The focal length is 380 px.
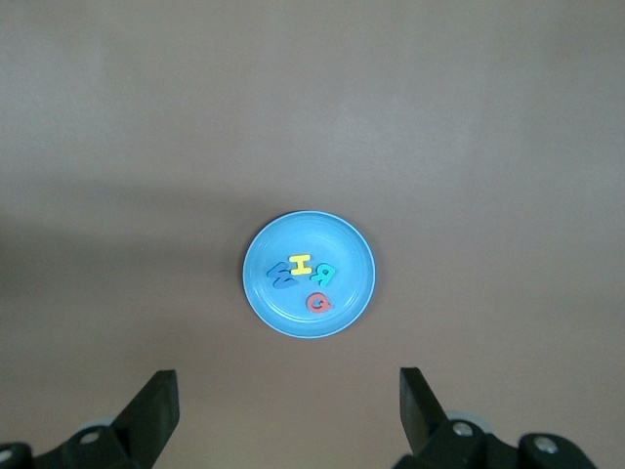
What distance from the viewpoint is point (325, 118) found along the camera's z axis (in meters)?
0.54

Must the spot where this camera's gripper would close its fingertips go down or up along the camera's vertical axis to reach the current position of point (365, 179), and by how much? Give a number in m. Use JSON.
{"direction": "up", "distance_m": 0.144}

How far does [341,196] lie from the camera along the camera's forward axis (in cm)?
56.5

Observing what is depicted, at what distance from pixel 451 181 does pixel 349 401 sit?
39.1 centimetres

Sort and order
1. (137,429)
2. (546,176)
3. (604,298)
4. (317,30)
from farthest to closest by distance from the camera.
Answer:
(604,298) > (546,176) > (317,30) > (137,429)

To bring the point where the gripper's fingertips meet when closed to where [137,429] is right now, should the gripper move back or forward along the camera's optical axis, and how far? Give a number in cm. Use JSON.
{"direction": "back", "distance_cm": 4.9}

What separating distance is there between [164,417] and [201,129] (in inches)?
18.75

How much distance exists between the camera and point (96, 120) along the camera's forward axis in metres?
0.54

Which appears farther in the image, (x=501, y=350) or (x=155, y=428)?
(x=501, y=350)

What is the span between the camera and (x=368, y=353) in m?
0.61

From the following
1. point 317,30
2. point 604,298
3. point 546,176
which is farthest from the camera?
point 604,298

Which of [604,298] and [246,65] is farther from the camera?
[604,298]

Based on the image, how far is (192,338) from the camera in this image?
0.60m

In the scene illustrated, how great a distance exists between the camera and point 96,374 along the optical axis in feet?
2.00

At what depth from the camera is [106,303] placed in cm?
58.8

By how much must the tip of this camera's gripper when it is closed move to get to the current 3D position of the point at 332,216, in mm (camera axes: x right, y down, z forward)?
(36, -88, 381)

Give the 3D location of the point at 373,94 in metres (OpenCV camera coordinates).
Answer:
(0.084, -0.203, 0.539)

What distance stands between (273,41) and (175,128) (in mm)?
186

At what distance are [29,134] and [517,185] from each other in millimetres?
720

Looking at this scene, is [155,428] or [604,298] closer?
[155,428]

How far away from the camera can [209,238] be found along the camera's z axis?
573 mm

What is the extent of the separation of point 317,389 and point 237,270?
0.783 ft

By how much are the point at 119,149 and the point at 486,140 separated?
21.17 inches

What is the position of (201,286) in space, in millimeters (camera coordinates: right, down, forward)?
(-175, 79, 586)

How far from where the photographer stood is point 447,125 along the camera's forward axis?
54.9cm

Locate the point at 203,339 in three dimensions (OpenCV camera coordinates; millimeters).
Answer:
(-177, 165, 602)

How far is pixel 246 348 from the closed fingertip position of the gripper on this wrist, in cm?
46.9
